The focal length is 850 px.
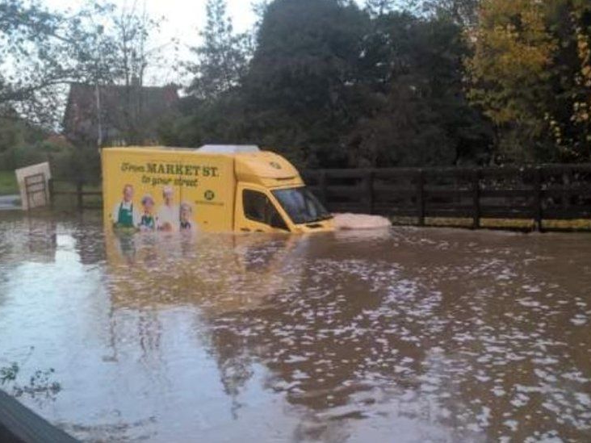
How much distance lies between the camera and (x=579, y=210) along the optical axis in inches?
779

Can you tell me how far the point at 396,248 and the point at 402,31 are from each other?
46.1 feet

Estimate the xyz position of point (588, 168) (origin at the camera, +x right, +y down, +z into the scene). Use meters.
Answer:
(6.66, -1.21, 19.31)

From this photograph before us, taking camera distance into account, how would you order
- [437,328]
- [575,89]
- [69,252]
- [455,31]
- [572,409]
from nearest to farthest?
[572,409] < [437,328] < [69,252] < [575,89] < [455,31]

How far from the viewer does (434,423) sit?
6.33m

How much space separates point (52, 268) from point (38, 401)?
8.76m

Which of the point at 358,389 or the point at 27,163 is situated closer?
the point at 358,389

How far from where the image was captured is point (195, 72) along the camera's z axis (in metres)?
31.5

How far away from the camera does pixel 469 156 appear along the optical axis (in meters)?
30.2

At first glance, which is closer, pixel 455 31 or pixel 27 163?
pixel 455 31

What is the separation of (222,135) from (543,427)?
22996 millimetres

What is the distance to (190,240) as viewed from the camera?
19.0m

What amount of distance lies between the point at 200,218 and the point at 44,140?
1083 cm

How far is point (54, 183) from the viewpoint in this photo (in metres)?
34.5

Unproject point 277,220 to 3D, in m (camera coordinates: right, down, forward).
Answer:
(-0.41, -0.02, 19.43)

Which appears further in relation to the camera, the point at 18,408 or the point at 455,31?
the point at 455,31

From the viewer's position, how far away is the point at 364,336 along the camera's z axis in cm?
915

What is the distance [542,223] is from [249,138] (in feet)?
36.5

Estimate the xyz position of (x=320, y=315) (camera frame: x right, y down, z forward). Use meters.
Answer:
(0.31, 1.14, 10.40)

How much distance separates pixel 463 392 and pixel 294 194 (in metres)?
13.3

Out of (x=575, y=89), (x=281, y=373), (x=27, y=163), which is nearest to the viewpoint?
(x=281, y=373)

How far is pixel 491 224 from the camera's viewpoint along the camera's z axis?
69.6 feet

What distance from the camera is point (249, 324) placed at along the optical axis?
988 centimetres
